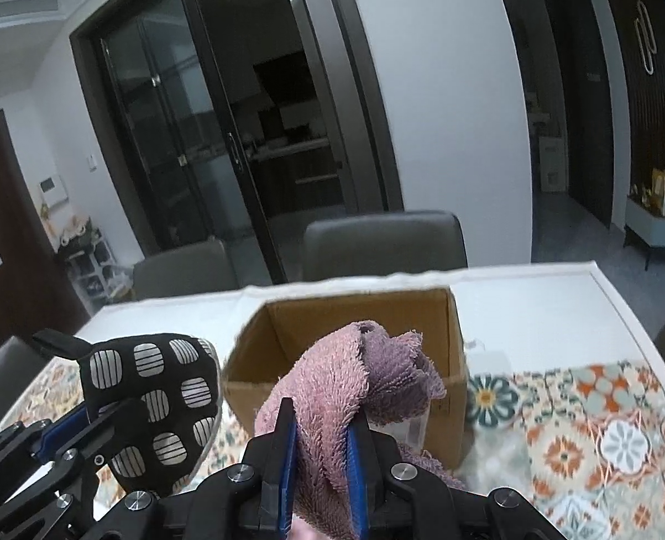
<question>From this vantage point, how far off is the spot at pixel (109, 446) in centimetres? Format: JSON</question>
<answer>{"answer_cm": 10.5}</answer>
<question>Find the distance between the spot at pixel (73, 386) and the camera. (Unit: centimetres) Format: JSON</question>
<answer>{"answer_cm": 61.4}</answer>
<question>Please report the distance between the lens and the spot at pixel (113, 250). (Unit: centimetres) Format: JSON</question>
<answer>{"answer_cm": 194.5}</answer>
<question>Which is closer to where the photo was taken from, the spot at pixel (324, 77) or the spot at pixel (264, 32)? Format: JSON</question>
<answer>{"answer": "spot at pixel (324, 77)"}</answer>
<question>How far away from the viewer does the spot at pixel (427, 262) sit in centimetres? Format: JSON</question>
<answer>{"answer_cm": 70.5}</answer>
